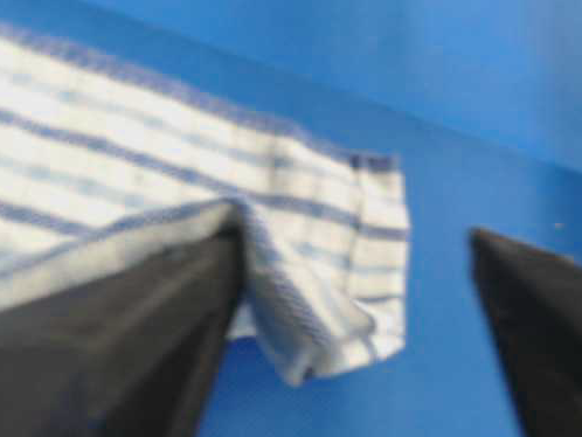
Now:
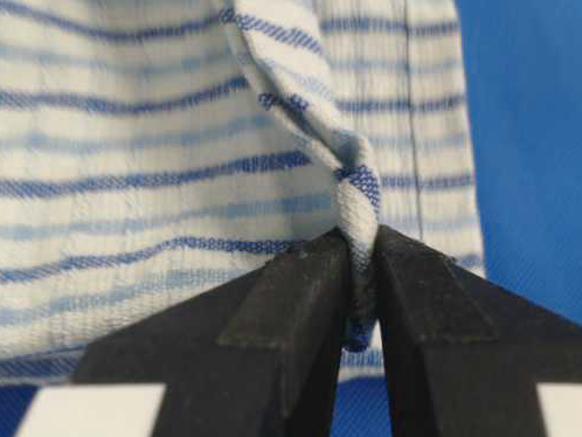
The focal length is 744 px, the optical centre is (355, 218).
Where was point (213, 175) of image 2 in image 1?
hidden
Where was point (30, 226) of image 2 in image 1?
out of view
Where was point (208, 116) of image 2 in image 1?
hidden
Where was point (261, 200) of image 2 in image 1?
hidden
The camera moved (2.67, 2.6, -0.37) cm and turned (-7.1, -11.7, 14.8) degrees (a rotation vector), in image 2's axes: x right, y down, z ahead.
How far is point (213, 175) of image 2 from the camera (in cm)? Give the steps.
In image 1: hidden, so can't triangulate
Estimated depth ≈ 20.6 cm
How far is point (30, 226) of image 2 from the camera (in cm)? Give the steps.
In image 1: out of view, so can't triangulate
Estimated depth ≈ 19.6 cm
